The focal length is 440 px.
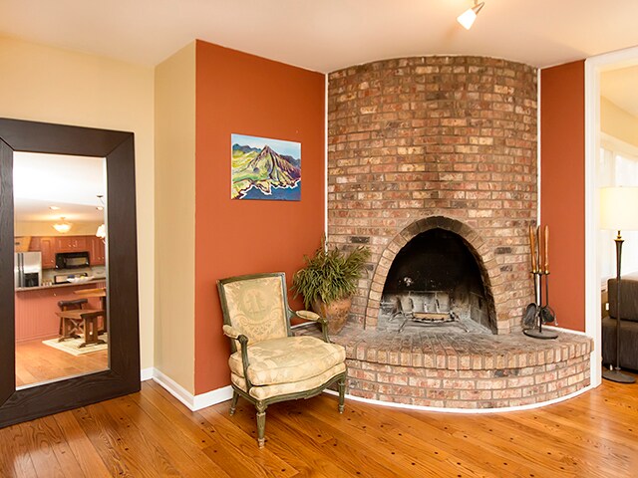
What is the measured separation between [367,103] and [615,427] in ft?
9.80

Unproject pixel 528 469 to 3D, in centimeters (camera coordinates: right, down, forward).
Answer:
(116, 127, 240)

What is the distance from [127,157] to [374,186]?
205 centimetres

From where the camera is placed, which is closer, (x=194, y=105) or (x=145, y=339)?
(x=194, y=105)

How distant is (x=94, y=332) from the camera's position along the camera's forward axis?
340 centimetres

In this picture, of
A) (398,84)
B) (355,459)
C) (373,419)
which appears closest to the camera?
(355,459)

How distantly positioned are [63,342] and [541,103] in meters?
4.34

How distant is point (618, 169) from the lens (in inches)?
211

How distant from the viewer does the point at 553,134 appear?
3.71 metres

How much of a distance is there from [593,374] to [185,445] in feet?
10.4

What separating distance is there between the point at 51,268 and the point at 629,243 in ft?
21.1

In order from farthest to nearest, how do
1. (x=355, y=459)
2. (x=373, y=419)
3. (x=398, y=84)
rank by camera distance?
(x=398, y=84)
(x=373, y=419)
(x=355, y=459)

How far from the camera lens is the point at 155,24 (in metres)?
2.86

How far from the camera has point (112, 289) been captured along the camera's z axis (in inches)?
136

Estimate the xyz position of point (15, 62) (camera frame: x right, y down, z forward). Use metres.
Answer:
(-2.14, -1.25, 3.07)

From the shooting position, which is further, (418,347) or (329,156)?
(329,156)

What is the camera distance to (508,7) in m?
2.65

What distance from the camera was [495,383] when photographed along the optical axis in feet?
10.3

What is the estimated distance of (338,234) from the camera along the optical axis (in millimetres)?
3957

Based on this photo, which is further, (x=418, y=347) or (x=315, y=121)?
(x=315, y=121)

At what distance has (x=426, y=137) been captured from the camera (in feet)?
11.8

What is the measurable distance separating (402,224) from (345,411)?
1.56m

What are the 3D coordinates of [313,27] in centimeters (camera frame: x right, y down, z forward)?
(-4, -144, 295)
